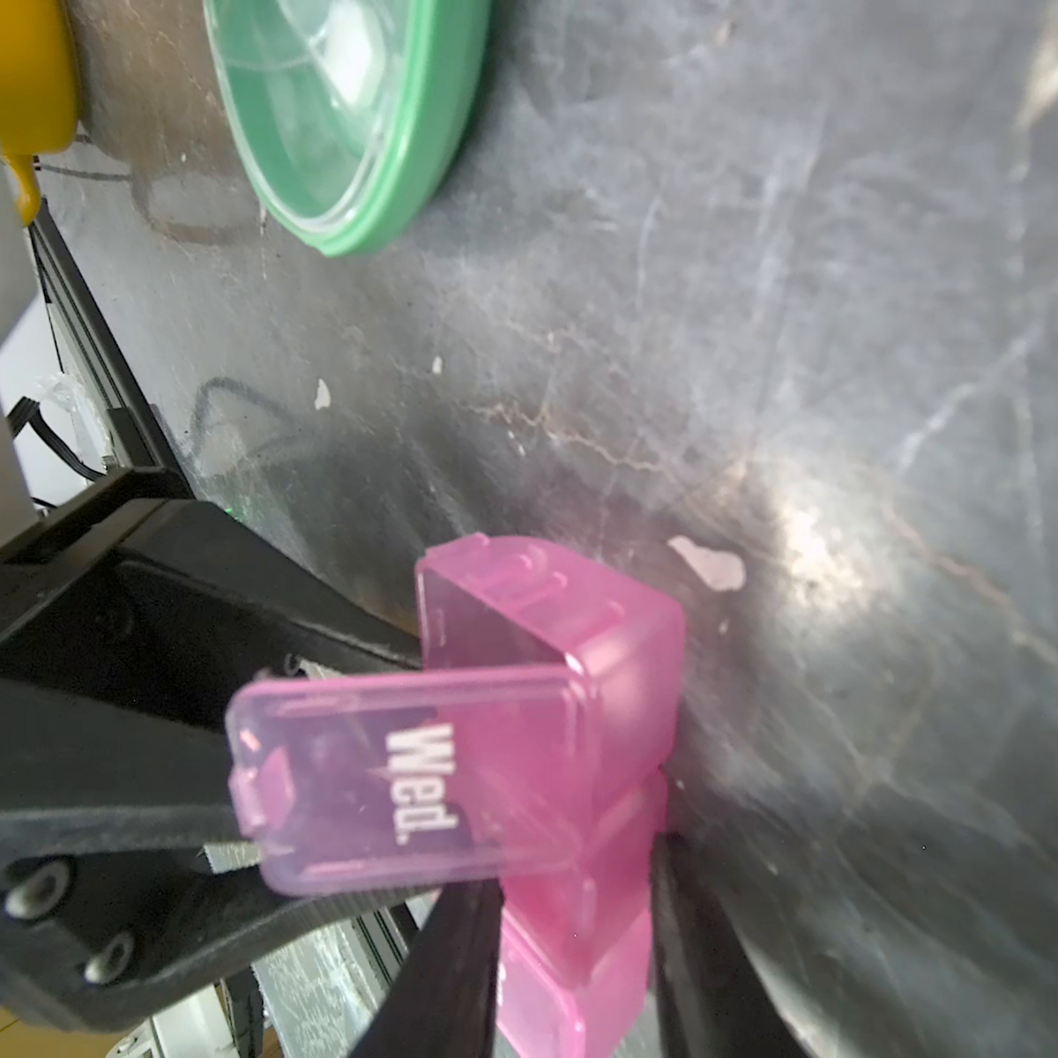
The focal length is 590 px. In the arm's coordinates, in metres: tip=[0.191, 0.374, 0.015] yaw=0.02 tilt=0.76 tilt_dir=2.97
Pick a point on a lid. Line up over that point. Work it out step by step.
Lid: pixel (346, 78)
Spot straight below the gripper: (578, 863)
Error right in the image ≈ -0.053 m
Error up in the image ≈ 0.111 m
Image right, in the arm's axes = (cos(yaw), sin(yaw)) = (cos(0.02), sin(0.02)) = (1.000, 0.020)
Image up, in the arm's axes = (-sin(yaw), cos(yaw)) = (-0.020, 1.000)
Move = error right * image right + error up * image up = -0.053 * (1.000, 0.020) + 0.111 * (-0.020, 1.000) = (-0.055, 0.110) m
Target = tip + move = (0.191, 0.374) + (-0.055, 0.110) = (0.136, 0.484) m
Length of the move = sqrt((-0.055)^2 + 0.110^2) = 0.123 m
Lined up before moving (within 0.02 m)? 0.123 >= 0.02, so no
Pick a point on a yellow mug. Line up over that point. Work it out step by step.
Yellow mug: pixel (0, 46)
Spot straight below the gripper: (578, 863)
Error right in the image ≈ -0.287 m
Error up in the image ≈ 0.164 m
Image right, in the arm's axes = (cos(yaw), sin(yaw)) = (cos(0.02), sin(0.02)) = (1.000, 0.020)
Image up, in the arm's axes = (-sin(yaw), cos(yaw)) = (-0.020, 1.000)
Move = error right * image right + error up * image up = -0.287 * (1.000, 0.020) + 0.164 * (-0.020, 1.000) = (-0.290, 0.158) m
Target = tip + move = (0.191, 0.374) + (-0.290, 0.158) = (-0.099, 0.532) m
Length of the move = sqrt((-0.290)^2 + 0.158^2) = 0.330 m
Lined up before moving (within 0.02 m)? 0.330 >= 0.02, so no
